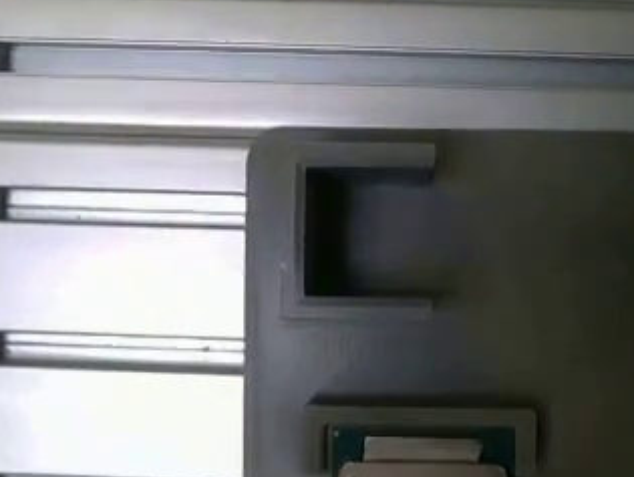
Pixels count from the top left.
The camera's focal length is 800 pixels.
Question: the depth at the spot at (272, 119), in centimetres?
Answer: Maybe 21.8 centimetres.

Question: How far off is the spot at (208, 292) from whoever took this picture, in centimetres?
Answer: The spot at (208, 292) sits about 21.9 centimetres away.

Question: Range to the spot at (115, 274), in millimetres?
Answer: Estimated at 221 millimetres.

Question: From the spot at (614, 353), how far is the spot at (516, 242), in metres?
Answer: ~0.039 metres

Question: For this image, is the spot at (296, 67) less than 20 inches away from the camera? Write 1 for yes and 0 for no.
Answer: 1

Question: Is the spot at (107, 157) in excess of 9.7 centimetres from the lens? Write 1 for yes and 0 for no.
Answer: 1

